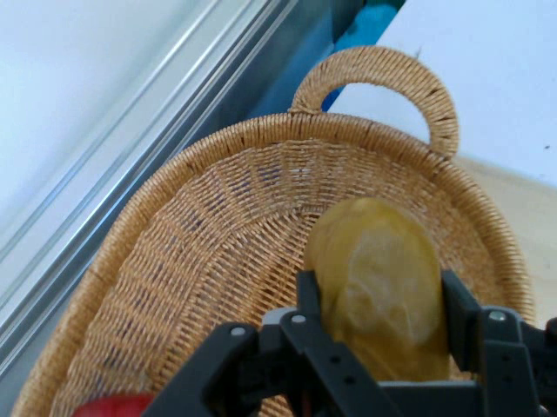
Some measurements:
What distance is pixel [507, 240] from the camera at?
I'd say 31.0 centimetres.

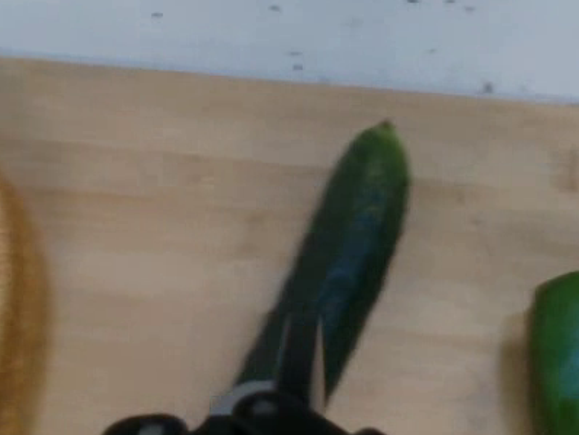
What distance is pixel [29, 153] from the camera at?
I'd say 45.7 centimetres.

